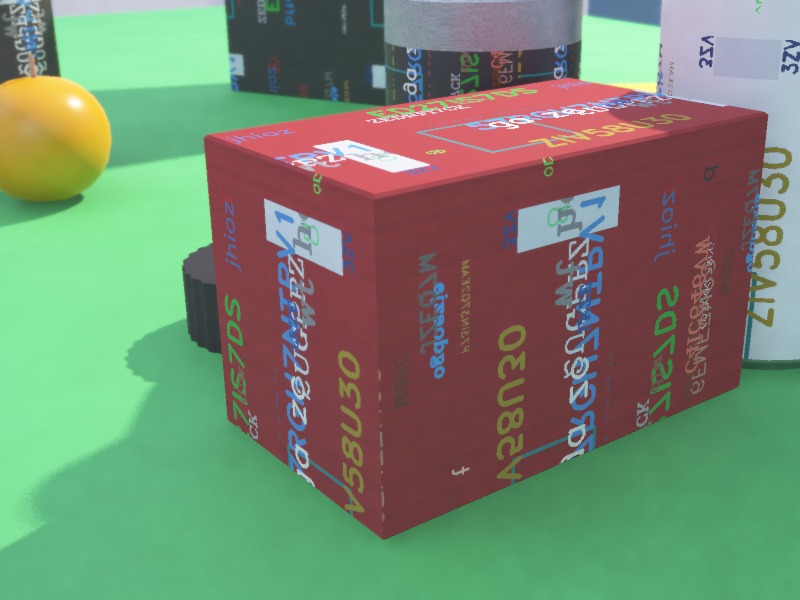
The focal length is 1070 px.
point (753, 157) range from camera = 28 cm
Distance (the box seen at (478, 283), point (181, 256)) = 22 cm
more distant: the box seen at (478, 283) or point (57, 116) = point (57, 116)
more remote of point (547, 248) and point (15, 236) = point (15, 236)
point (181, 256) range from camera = 42 cm
